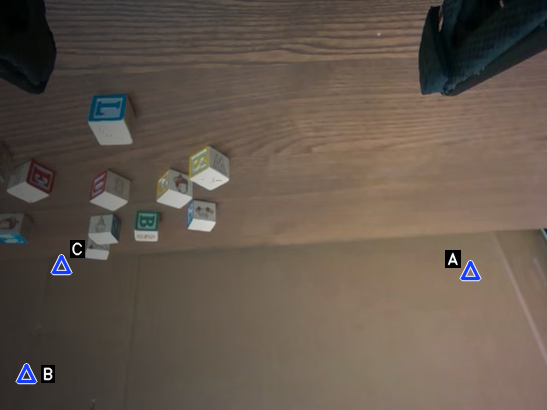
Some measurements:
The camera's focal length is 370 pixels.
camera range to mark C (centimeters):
59.6
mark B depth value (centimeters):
51.2
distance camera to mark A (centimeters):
68.5
